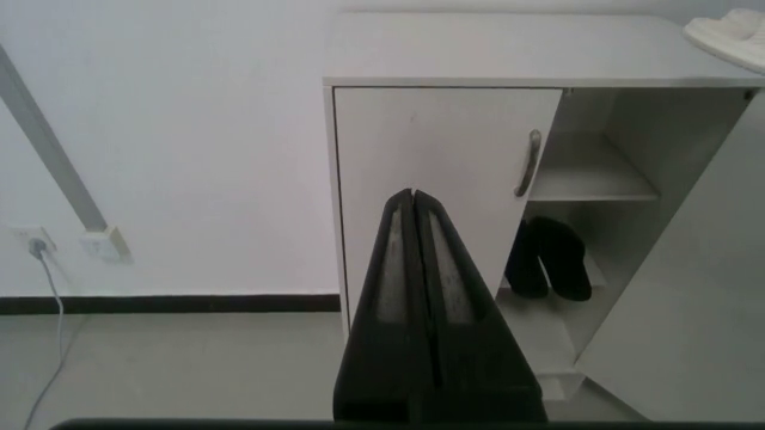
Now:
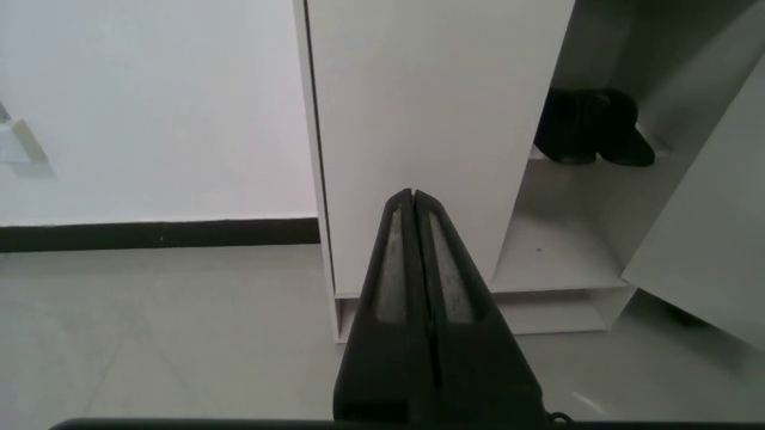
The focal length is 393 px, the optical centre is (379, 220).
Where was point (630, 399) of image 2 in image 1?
out of view
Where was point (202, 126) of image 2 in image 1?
[251, 232]
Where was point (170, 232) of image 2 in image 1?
[219, 301]
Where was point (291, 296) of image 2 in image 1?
[316, 360]
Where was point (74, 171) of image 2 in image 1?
[149, 259]
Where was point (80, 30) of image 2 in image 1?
[167, 173]
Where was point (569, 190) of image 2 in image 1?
hidden
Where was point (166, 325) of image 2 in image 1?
[220, 383]
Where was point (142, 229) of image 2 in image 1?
[197, 299]
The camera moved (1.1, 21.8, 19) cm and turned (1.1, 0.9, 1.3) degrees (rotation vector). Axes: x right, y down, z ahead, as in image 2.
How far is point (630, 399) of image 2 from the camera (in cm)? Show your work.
In image 1: out of view, so can't triangulate
Depth by eye ≈ 64.0 cm
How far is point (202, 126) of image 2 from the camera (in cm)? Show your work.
In image 1: (251, 232)
Lens distortion: small
Corrected for the turn = (251, 232) rotated by (-1.1, -0.9, -1.3) degrees = (244, 243)
Parallax in y = 243 − 126 = 117 px
Pixels from centre = 243 − 220 = 23 px
Depth = (focal length × move down − pixels from centre × move ahead) / parallax = (393 × 21.8 − 23 × 19) / 117 = (8567.4 − 437) / 117 = 8130.4 / 117 = 69.5 cm
